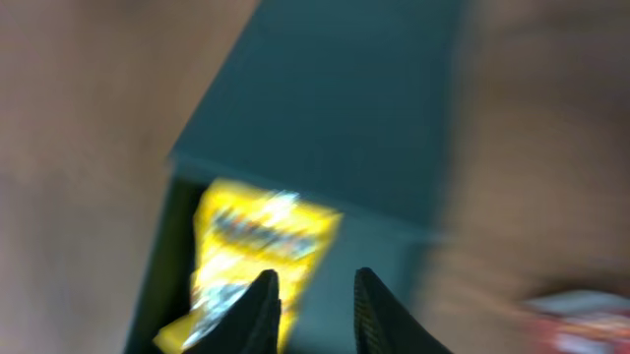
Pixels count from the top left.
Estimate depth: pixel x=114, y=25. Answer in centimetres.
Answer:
32.2 cm
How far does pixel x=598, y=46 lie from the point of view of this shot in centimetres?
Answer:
26.3 cm
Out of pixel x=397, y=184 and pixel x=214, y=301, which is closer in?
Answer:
pixel x=397, y=184
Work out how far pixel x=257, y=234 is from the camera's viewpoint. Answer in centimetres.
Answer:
27.3 cm
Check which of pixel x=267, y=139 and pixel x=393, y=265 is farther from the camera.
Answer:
pixel x=393, y=265
